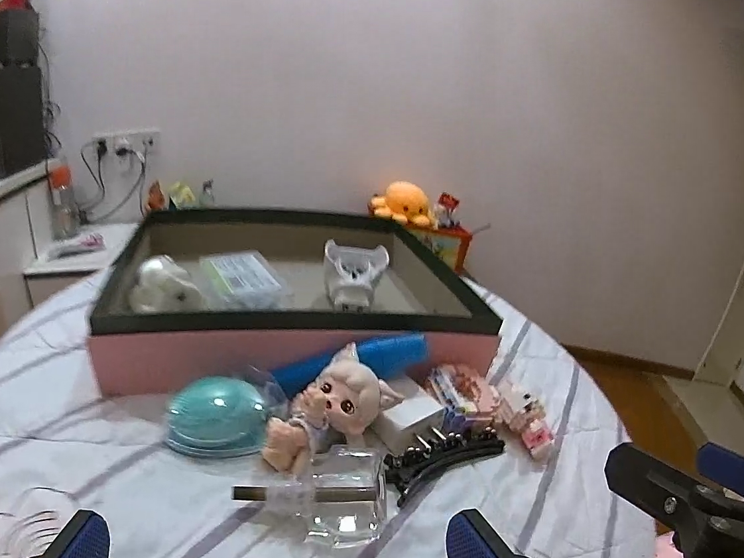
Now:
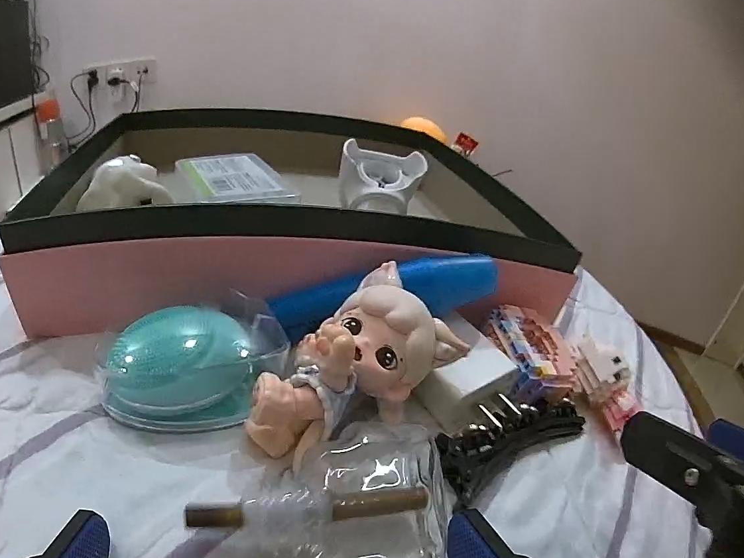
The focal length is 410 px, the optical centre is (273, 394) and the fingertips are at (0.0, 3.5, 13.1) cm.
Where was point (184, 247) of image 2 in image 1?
[217, 338]
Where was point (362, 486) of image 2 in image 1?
[335, 485]
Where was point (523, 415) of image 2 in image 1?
[449, 440]
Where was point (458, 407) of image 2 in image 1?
[400, 436]
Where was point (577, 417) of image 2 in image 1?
[498, 441]
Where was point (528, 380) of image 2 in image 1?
[454, 417]
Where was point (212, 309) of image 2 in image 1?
[237, 379]
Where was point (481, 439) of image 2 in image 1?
[416, 457]
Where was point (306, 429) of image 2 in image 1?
[299, 452]
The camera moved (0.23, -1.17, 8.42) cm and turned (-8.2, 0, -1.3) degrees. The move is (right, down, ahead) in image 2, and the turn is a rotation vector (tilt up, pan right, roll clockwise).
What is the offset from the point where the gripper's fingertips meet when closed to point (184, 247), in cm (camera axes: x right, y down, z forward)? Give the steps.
Same point in image 1: (217, 338)
Lens distortion: too large to triangulate
Depth ~ 14.6 cm
Right of the camera ~ -3.4 cm
Down from the camera ~ -5.6 cm
From the fingertips = (right, down, depth) - fingertips = (-3.4, -5.6, 14.6) - (0.0, 3.5, 13.1) = (-3.4, -9.1, 1.5) cm
Between the fingers? no
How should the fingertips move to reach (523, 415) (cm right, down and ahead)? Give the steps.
Same point in image 1: (449, 440)
Lens distortion: too large to triangulate
Depth ~ 14.7 cm
Right of the camera ~ 10.4 cm
Down from the camera ~ 0.9 cm
From the fingertips = (right, down, depth) - fingertips = (10.4, 0.9, 14.7) - (0.0, 3.5, 13.1) = (10.4, -2.6, 1.6) cm
Between the fingers? no
